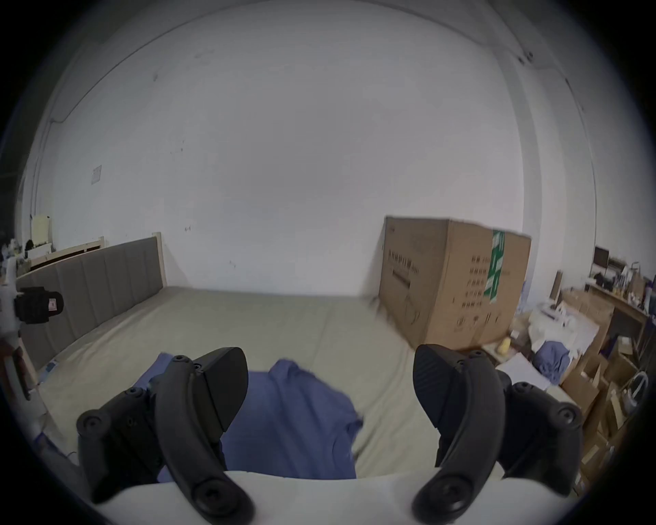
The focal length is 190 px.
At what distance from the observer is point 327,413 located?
1.261ft

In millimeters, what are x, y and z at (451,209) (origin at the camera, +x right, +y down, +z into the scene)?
(847, -367, 1126)

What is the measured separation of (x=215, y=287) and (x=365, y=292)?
99.2 centimetres

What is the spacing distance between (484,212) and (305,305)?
57.77 inches

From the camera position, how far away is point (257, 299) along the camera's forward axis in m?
1.055

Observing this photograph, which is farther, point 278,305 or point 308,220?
point 308,220

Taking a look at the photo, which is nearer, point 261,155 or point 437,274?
point 437,274

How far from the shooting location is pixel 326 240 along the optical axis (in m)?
1.133

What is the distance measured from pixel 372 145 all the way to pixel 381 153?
76 millimetres

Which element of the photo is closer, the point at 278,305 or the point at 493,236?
the point at 493,236

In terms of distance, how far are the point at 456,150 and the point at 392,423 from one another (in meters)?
1.547

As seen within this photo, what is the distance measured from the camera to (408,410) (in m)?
0.392

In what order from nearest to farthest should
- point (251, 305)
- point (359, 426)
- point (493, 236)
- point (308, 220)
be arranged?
point (359, 426) → point (493, 236) → point (251, 305) → point (308, 220)

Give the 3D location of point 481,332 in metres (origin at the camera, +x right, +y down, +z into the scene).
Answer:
(0.658, 0.298, 0.625)

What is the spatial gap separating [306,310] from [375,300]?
426mm

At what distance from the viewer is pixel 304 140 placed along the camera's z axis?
3.224ft

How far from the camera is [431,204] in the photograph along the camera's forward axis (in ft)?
3.651

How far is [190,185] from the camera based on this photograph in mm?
987

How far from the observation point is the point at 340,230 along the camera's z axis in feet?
3.689

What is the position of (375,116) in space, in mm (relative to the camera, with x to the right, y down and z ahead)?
(295, -901, 956)

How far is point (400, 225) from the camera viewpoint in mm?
909

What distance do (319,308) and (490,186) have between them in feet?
5.104

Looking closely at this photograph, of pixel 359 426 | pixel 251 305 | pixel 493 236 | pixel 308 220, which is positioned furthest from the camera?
pixel 308 220
